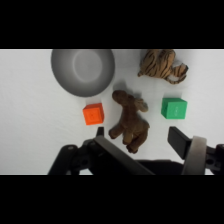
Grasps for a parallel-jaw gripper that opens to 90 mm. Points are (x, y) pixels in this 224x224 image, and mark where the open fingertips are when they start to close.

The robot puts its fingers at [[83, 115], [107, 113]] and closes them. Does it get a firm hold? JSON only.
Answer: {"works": true}

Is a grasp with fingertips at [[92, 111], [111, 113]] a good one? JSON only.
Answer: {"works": false, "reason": "finger_hits_object"}

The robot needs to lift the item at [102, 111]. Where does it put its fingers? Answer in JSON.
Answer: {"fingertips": [[90, 101], [96, 124]]}

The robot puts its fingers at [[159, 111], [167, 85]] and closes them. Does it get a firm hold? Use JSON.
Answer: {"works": false, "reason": "slips"}

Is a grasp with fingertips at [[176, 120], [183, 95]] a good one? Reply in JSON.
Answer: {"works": true}

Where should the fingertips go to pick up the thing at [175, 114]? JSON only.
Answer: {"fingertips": [[168, 120], [176, 94]]}

